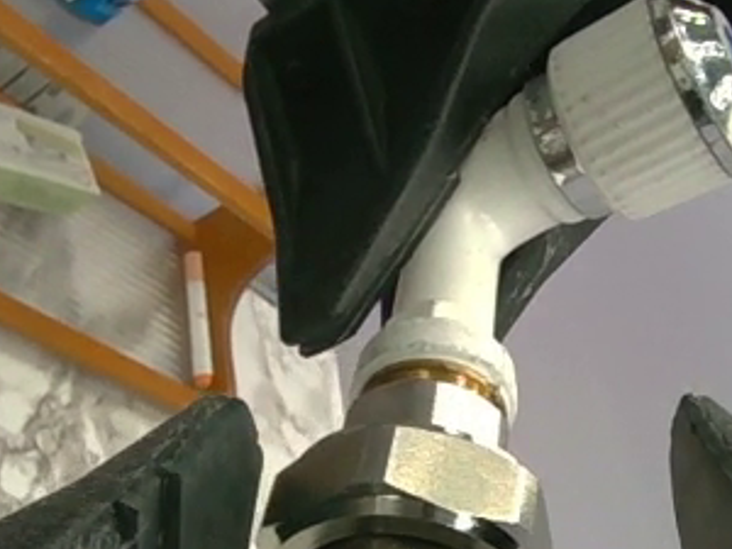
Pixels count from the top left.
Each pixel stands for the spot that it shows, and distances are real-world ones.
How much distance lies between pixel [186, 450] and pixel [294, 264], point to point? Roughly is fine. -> ~8 centimeters
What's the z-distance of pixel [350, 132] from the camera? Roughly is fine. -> ~21 centimeters
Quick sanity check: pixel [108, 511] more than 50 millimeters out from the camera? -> Yes
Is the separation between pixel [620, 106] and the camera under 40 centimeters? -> Yes
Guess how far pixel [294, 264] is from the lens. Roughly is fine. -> ~20 centimeters
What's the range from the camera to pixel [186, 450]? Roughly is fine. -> ~12 centimeters
